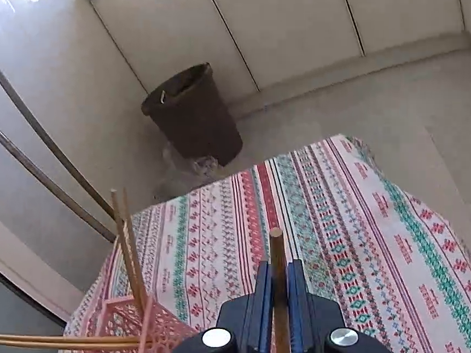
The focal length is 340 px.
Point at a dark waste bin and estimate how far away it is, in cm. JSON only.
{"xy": [187, 109], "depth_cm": 94.2}
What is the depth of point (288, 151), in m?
1.040
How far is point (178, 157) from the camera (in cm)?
109.1
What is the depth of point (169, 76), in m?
1.153
